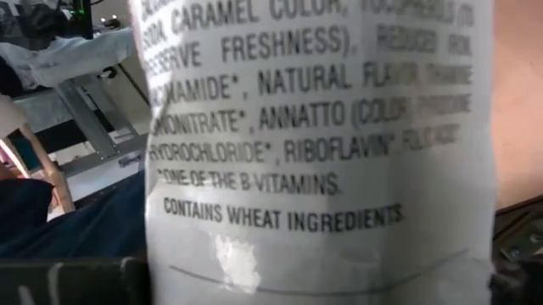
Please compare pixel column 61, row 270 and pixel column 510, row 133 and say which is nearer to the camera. Pixel column 61, row 270
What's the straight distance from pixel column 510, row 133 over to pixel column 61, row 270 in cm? 32.9 centimetres
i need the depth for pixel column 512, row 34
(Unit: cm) 22.1 centimetres
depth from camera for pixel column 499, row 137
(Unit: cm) 25.6 centimetres
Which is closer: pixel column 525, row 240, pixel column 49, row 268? Pixel column 49, row 268
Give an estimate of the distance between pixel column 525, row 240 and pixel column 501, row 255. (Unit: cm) 2.5 centimetres
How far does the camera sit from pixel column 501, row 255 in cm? 26.0 centimetres
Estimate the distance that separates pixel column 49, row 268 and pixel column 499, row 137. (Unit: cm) 33.1 centimetres
